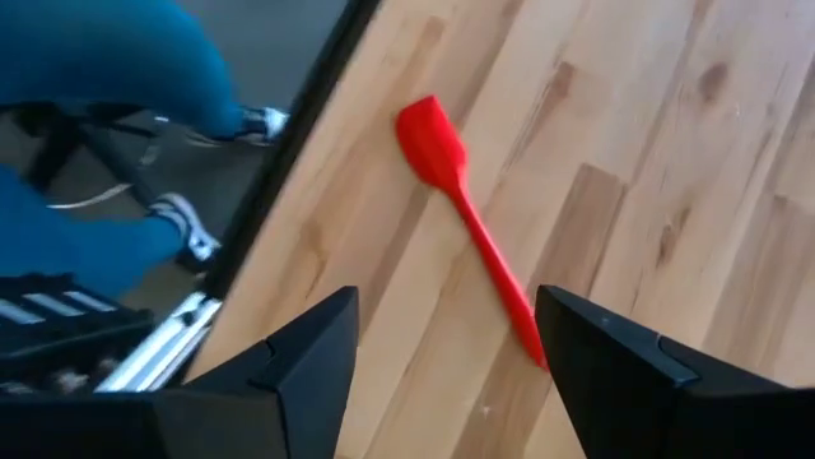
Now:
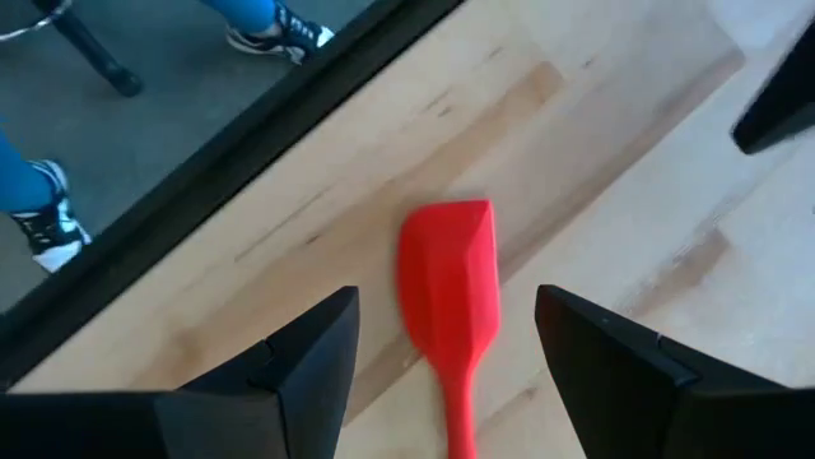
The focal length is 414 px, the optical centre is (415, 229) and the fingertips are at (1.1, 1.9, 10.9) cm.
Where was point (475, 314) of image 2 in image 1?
[451, 151]
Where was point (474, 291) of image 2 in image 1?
[445, 143]
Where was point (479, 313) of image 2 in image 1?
[452, 150]
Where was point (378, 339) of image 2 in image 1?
[407, 189]
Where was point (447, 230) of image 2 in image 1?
[418, 118]
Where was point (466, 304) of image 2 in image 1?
[444, 148]
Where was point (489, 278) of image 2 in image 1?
[450, 132]
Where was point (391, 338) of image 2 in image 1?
[414, 186]
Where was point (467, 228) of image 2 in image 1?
[428, 113]
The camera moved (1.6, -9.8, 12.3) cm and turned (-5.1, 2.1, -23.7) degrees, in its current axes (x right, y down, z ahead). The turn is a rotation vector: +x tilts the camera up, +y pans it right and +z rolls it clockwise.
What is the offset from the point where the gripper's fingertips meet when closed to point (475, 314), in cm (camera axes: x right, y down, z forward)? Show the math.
Match in image 1: (451, 151)
Lens distortion: small
Corrected for the turn = (451, 151) rotated by (5.1, -2.1, 23.7) degrees = (473, 132)
Shift in y = 132 - 314 = -182 px
Pixels from centre = 132 - 229 = -97 px
Depth = (focal length * move down - pixels from centre * move ahead) / shift = (414 * (-9.8) - (-97) * 12.3) / (-182) = (-4057.2 - (-1193.1)) / (-182) = -2864.1 / (-182) = 15.7 cm
Right of the camera = (x - centre x) * depth / focal length = (475 - 415) * 15.7 / 414 = 2.3 cm
Down from the camera = (y - centre y) * depth / focal length = (314 - 229) * 15.7 / 414 = 3.2 cm
From the fingertips = (right, down, depth) - fingertips = (2.3, 3.2, 15.7) - (1.1, 1.9, 10.9) = (1.2, 1.3, 4.8) cm
Would the fingertips close on that exact spot? no
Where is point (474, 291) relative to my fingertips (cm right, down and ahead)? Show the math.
Match in image 1: (445, 143)
Lens distortion: small
Corrected for the turn = (445, 143) rotated by (5.1, -2.1, 23.7) degrees = (471, 122)
Shift in y = 122 - 291 = -169 px
Pixels from centre = 122 - 229 = -107 px
Depth = (focal length * move down - pixels from centre * move ahead) / shift = (414 * (-9.8) - (-107) * 12.3) / (-169) = (-4057.2 - (-1316.1)) / (-169) = -2741.1 / (-169) = 16.2 cm
Right of the camera = (x - centre x) * depth / focal length = (474 - 415) * 16.2 / 414 = 2.3 cm
Down from the camera = (y - centre y) * depth / focal length = (291 - 229) * 16.2 / 414 = 2.4 cm
From the fingertips = (right, down, depth) - fingertips = (2.3, 2.4, 16.2) - (1.1, 1.9, 10.9) = (1.2, 0.5, 5.3) cm
Would the fingertips close on that exact spot? no
